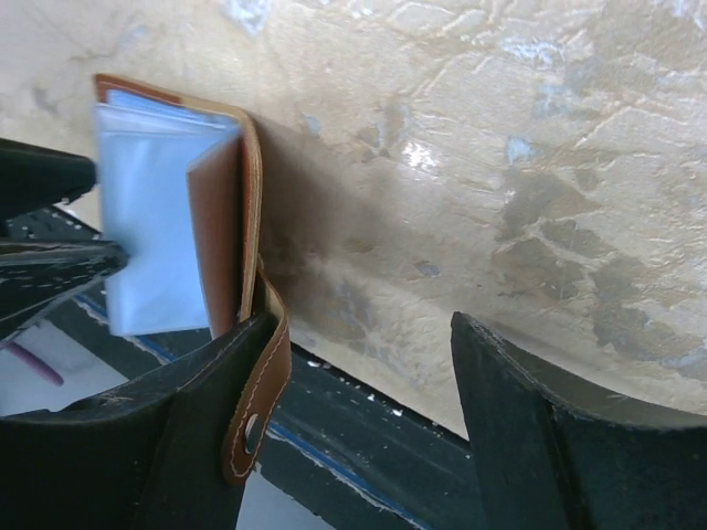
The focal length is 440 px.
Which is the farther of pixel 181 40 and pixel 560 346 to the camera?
pixel 181 40

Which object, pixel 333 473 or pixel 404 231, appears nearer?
pixel 404 231

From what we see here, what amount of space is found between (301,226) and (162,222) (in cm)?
5.4

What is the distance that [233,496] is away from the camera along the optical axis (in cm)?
11.0

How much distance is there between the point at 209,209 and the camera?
0.127 metres

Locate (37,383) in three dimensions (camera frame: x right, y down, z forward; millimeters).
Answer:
(-321, 110, 423)

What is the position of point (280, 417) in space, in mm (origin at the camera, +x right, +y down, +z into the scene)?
(-46, 83, 245)

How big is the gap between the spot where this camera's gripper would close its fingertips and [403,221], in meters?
0.042

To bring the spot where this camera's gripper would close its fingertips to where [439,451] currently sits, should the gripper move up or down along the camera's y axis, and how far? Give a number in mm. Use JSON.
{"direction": "down", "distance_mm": 64}

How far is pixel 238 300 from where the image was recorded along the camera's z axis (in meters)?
0.146

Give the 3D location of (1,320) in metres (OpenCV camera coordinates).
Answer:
(-0.124, 0.017, 0.148)

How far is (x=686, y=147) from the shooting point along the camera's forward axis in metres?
0.112

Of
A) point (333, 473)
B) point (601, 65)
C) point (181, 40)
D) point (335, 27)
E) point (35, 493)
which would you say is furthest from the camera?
point (333, 473)

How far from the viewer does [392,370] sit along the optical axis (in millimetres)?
194

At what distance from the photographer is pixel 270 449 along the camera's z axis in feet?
0.844

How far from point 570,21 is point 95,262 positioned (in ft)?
0.548

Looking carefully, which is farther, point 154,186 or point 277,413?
point 277,413

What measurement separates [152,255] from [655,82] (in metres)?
0.169

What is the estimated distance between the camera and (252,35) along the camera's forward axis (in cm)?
16.1

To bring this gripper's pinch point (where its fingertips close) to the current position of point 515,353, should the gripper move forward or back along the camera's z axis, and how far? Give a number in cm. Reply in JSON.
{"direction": "back", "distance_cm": 4.5}

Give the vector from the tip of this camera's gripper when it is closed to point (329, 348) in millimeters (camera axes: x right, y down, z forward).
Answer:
(-14, 19, 59)

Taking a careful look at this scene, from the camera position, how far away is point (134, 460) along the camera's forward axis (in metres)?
0.063

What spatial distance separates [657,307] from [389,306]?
9.3 cm

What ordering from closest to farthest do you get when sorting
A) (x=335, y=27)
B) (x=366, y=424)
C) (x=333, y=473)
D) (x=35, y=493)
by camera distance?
1. (x=35, y=493)
2. (x=335, y=27)
3. (x=366, y=424)
4. (x=333, y=473)

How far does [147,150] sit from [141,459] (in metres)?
0.117

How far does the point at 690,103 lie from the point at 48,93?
0.292 metres

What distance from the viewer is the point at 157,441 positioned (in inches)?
2.76
